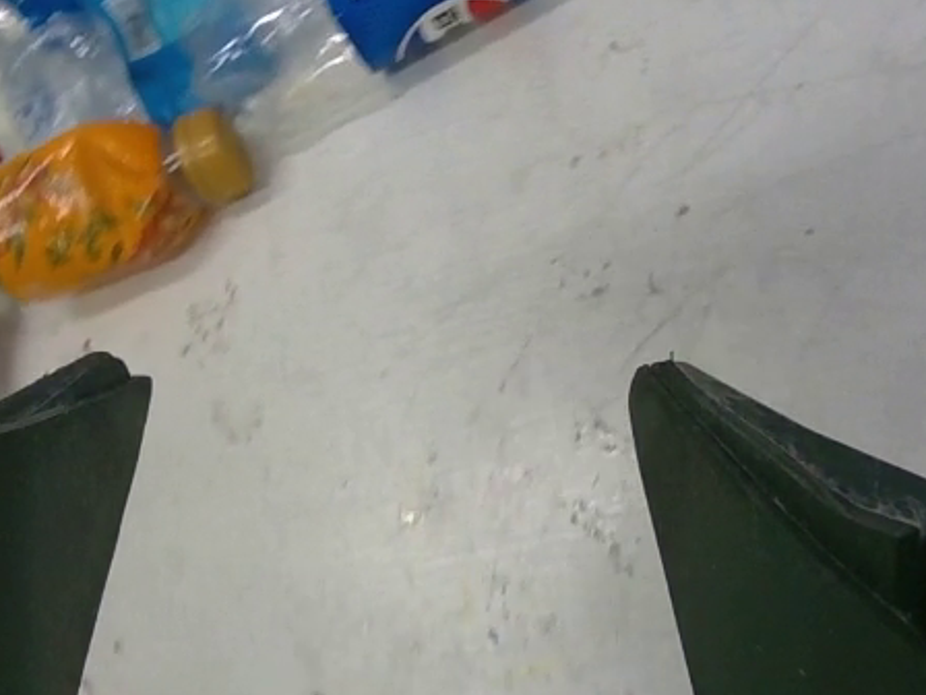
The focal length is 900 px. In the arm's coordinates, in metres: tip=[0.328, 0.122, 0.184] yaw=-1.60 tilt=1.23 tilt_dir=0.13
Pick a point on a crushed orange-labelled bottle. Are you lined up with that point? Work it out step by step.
Crushed orange-labelled bottle: pixel (89, 207)
Where the gripper would land if it went straight down: (608, 469)
Offset right in the picture ~ -0.197 m
Offset up in the picture ~ 0.109 m
Picture right, in the arm's axes = (cos(yaw), sin(yaw)) = (cos(-1.60), sin(-1.60)) = (-0.029, -1.000)
Picture up, in the arm's axes = (-sin(yaw), cos(yaw)) = (1.000, -0.029)
Move = offset right * picture right + offset up * picture up = -0.197 * (-0.029, -1.000) + 0.109 * (1.000, -0.029) = (0.115, 0.194) m
Target = tip + move = (0.328, 0.122) + (0.115, 0.194) = (0.443, 0.316) m
Distance to move = sqrt(0.115**2 + 0.194**2) = 0.226 m
Lined up (within 0.02 m)? 0.226 >= 0.02, so no
